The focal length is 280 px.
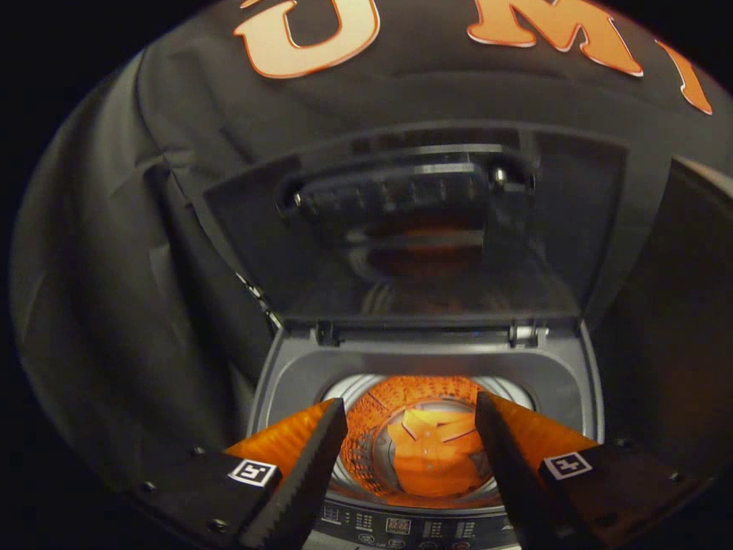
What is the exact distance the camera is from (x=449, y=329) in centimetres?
28.2

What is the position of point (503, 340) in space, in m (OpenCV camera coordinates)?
(0.142, 0.078, 0.255)

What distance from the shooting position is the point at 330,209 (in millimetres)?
217

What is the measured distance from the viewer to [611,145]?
0.384ft

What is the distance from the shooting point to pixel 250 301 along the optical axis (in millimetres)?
779

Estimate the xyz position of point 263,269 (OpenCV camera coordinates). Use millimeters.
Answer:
(-112, -8, 286)

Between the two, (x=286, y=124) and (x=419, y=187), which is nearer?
(x=419, y=187)

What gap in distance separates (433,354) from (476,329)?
2.20 inches

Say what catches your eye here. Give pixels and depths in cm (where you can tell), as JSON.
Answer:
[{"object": "round drum", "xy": [377, 406]}, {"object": "top-loading washing machine", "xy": [283, 376], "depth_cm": 30.3}, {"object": "orange garment", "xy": [435, 452]}]

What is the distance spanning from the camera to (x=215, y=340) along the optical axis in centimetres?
70.1

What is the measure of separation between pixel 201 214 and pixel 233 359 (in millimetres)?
494

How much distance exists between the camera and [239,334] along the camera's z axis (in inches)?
30.16

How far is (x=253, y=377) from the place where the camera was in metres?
0.812

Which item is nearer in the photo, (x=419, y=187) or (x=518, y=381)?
(x=419, y=187)

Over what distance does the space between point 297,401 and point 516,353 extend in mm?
265

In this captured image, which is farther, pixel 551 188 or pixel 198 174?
pixel 198 174

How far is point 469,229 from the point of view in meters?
0.199

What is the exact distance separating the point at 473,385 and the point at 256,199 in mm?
332
